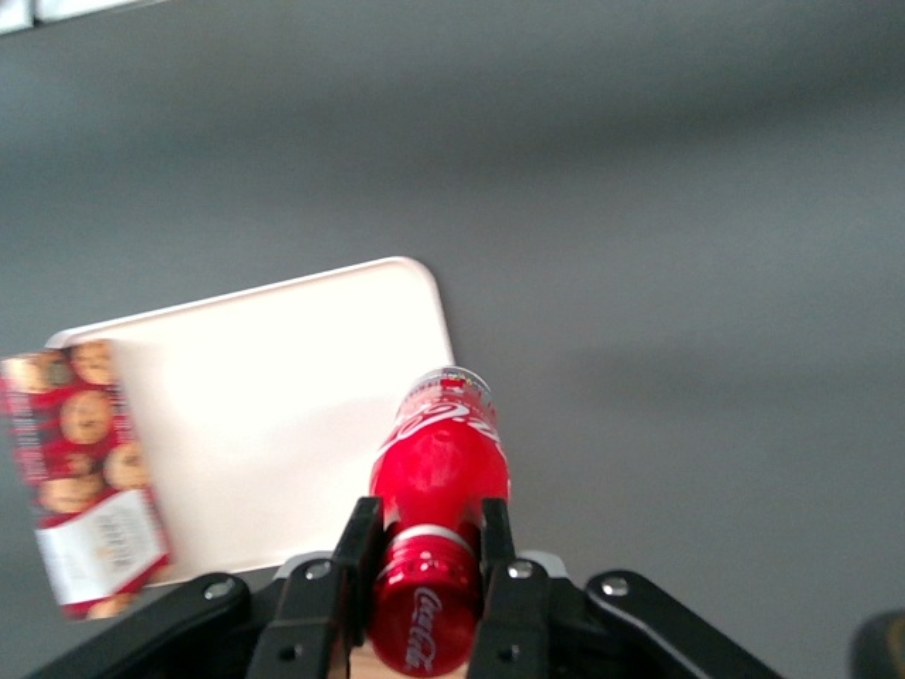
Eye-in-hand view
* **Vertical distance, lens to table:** 19.2 in.
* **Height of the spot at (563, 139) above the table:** 0.0 in.
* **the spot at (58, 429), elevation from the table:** 2.9 in.
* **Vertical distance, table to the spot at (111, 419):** 1.1 in.
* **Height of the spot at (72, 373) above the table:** 1.9 in.
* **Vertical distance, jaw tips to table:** 13.4 in.
